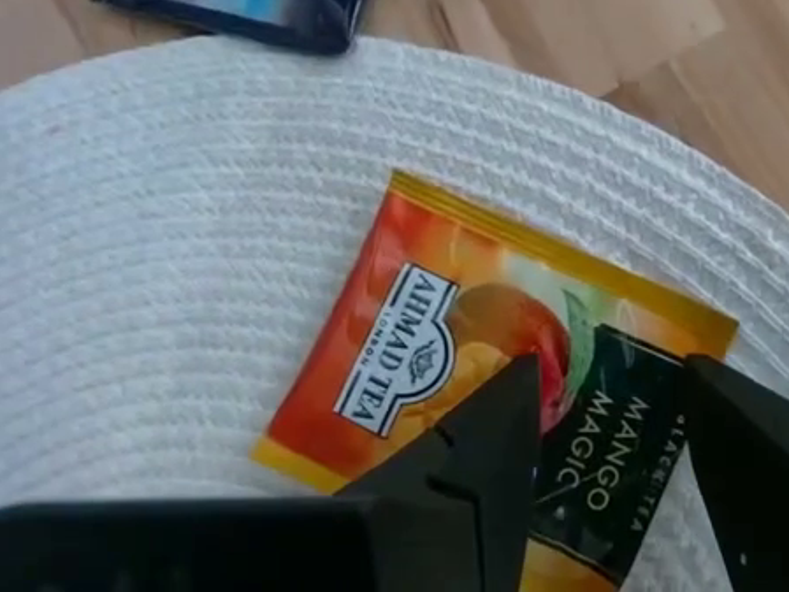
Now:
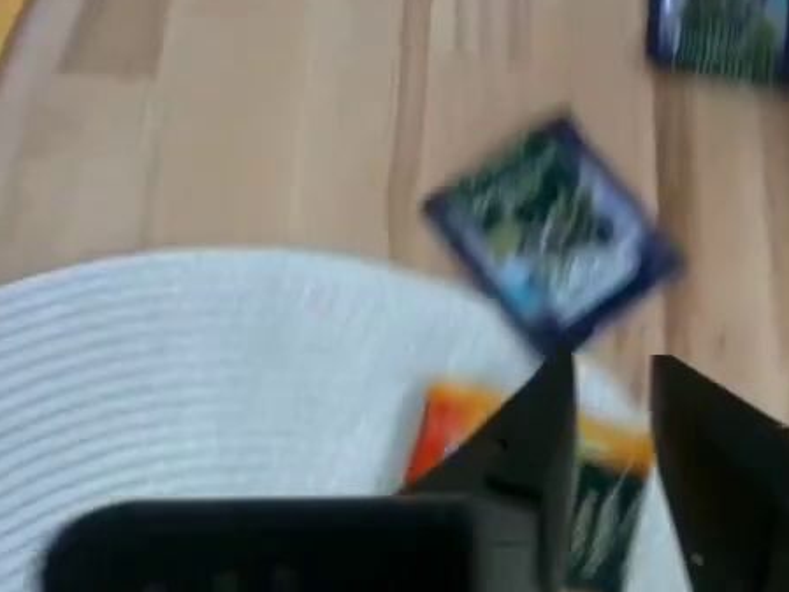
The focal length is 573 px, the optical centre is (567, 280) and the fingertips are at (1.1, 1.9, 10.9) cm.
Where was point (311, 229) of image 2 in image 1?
out of view
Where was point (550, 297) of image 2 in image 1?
out of view
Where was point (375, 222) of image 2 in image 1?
[55, 22]
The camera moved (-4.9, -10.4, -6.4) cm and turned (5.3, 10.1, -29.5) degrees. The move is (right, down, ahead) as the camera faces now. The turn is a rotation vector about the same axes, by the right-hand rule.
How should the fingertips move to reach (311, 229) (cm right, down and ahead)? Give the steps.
Match in image 1: out of view, so can't triangulate
Depth by eye ≈ 19.5 cm
Right of the camera = (x − centre x) × depth / focal length = (311 − 567) × 19.5 / 573 = -8.7 cm
Down from the camera = (y − centre y) × depth / focal length = (229 − 280) × 19.5 / 573 = -1.7 cm
From the fingertips = (right, down, depth) − fingertips = (-8.7, -1.7, 19.5) − (1.1, 1.9, 10.9) = (-9.8, -3.6, 8.6) cm
Is that point where the fingertips would close? no
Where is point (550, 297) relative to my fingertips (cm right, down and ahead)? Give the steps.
Match in image 1: out of view, so can't triangulate
Depth by eye ≈ 19.9 cm
Right of the camera = (x − centre x) × depth / focal length = (550 − 567) × 19.9 / 573 = -0.6 cm
Down from the camera = (y − centre y) × depth / focal length = (297 − 280) × 19.9 / 573 = 0.6 cm
From the fingertips = (right, down, depth) − fingertips = (-0.6, 0.6, 19.9) − (1.1, 1.9, 10.9) = (-1.7, -1.3, 9.0) cm
Is that point where the fingertips would close? no
